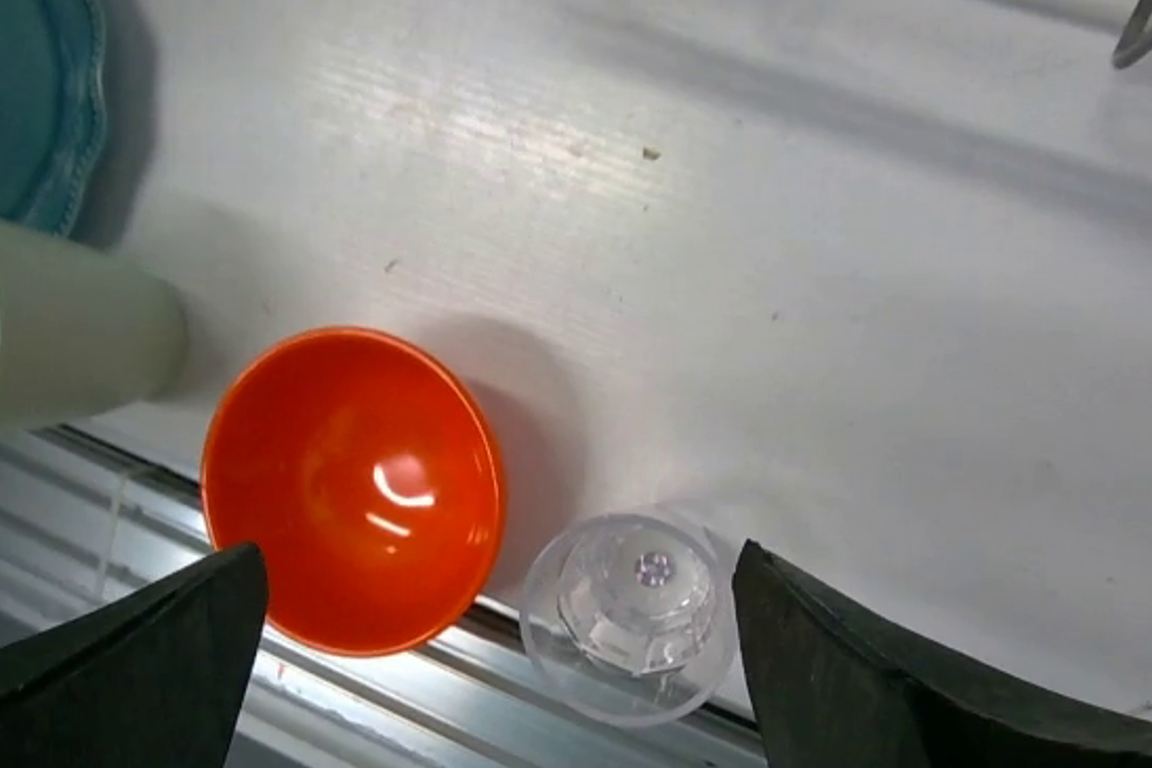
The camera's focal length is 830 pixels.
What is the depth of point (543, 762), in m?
0.33
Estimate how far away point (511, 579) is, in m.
0.33
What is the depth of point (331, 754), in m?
0.35
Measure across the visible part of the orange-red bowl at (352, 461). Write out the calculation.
Physical size ≈ 11.0 cm
Edges: (261, 356), (452, 622)
Apparent size = sqrt((452 - 261)^2 + (622 - 356)^2) = 327 px
